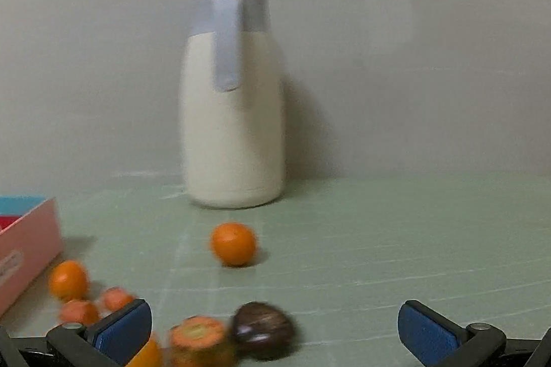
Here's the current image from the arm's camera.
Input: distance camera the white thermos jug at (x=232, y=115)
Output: About 409 mm
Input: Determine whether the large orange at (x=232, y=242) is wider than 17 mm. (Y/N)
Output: Y
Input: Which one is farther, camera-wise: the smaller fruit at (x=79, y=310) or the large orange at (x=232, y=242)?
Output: The large orange
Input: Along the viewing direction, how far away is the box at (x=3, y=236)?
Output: About 234 mm
